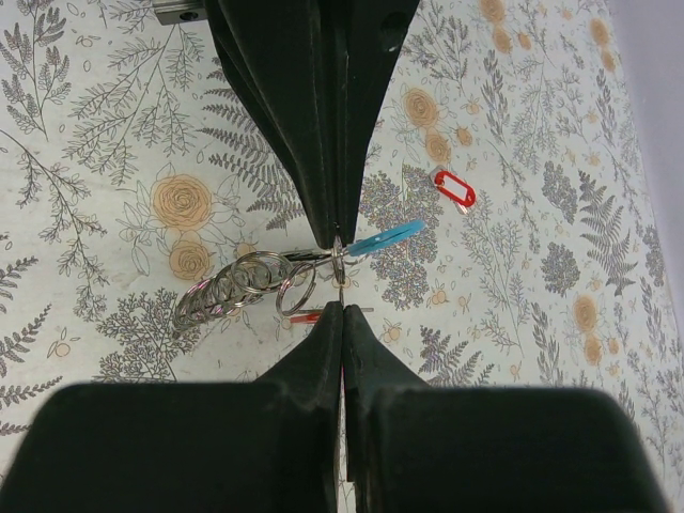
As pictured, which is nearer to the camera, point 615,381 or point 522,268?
point 522,268

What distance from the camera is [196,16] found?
0.453ft

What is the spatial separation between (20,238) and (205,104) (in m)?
0.148

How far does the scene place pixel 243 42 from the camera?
9.2 cm

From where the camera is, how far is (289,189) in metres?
0.323

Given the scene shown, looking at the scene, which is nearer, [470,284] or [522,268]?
[470,284]

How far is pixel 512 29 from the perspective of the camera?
1.554ft

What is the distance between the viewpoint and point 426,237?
37.6 centimetres

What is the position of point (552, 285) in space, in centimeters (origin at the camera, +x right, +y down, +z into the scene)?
(21.9, 2.6, 44.1)

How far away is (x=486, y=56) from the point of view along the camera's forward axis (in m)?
0.447

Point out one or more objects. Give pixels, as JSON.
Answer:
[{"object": "keyring", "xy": [248, 288]}]

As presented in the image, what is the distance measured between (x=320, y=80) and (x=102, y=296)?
0.219 meters

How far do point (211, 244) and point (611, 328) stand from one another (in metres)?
0.450

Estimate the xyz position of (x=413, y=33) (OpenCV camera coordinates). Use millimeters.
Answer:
(66, -222, 405)

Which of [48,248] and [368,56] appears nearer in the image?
[368,56]

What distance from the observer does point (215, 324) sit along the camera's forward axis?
285mm

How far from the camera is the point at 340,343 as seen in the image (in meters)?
0.106

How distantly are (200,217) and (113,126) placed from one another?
8.0 centimetres
